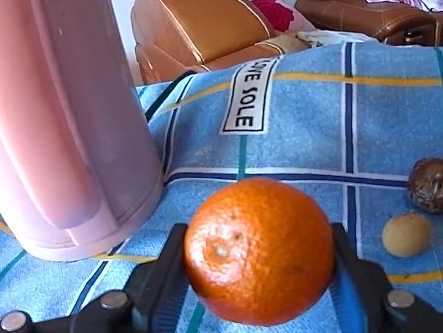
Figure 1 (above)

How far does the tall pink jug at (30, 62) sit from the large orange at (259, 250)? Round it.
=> around 10 centimetres
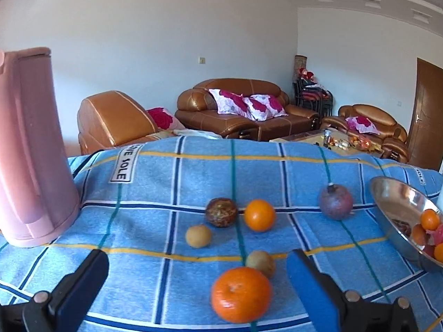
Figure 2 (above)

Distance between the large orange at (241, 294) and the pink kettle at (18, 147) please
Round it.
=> around 20 centimetres
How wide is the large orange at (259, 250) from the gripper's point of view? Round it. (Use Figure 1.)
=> around 4 centimetres
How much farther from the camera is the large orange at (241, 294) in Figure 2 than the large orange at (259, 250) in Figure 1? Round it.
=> 5 centimetres
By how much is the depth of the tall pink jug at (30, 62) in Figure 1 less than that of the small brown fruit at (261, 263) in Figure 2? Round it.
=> 8 centimetres
